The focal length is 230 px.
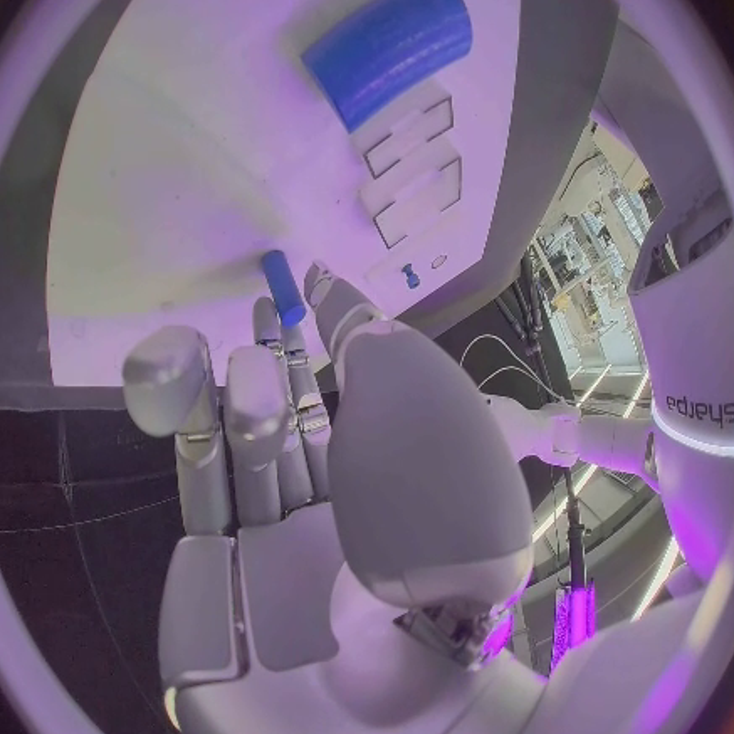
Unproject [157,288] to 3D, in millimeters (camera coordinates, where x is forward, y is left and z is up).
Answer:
(99, 128, 39)

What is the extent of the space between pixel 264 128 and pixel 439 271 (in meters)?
0.261

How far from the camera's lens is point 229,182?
0.279 feet

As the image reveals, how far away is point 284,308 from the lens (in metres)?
0.123

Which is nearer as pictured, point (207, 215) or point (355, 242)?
point (207, 215)

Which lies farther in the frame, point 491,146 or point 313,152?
point 491,146

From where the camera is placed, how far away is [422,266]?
25.4cm

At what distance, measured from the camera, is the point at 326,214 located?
13.6 cm

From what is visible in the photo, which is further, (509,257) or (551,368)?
(551,368)

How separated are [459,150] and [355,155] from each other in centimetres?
8.4

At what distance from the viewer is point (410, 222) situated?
0.498 feet

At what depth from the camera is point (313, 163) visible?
0.101m

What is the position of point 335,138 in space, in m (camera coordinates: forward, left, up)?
(0.094, 0.015, 0.096)

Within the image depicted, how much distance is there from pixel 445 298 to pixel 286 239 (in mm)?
354

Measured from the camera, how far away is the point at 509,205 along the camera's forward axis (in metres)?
0.227

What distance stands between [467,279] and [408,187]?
311 millimetres

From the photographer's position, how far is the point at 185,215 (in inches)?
3.23

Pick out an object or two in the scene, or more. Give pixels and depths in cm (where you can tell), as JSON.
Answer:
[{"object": "thick blue cylinder", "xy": [388, 49]}, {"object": "small blue peg", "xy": [283, 288], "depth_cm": 12.4}]
